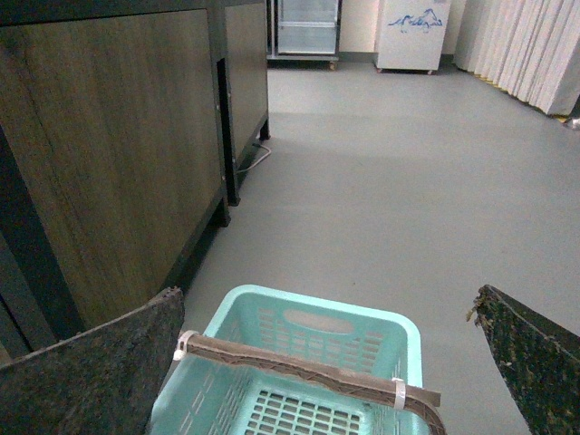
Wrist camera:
What distance is the point at (260,301) from the camera at? Roughly is fine.
Answer:
0.55 m.
which is nearer, the point at (209,258) or the point at (190,293)
Answer:
The point at (190,293).
If you measured straight from the point at (109,74) to the point at (260,301) with a ruler, what would you get? Roughly is fine.
Answer:
0.37 m.
Estimate the distance that separates the point at (221,421) and the point at (209,258). Roughly is fine.
Answer:
0.39 m.
How far from the camera would you say the point at (109,74) is? Roughly is fine.
Answer:
0.46 m.
Please determine how far apart the point at (241,328) and the point at (517,308) are. Roughly is fine.
Answer:
0.52 m.
What's the depth to the point at (517,308)? Roughly is fine.
Answer:
0.08 m.
The point at (241,328) — depth? Roughly is fine.
Answer:
0.56 m.
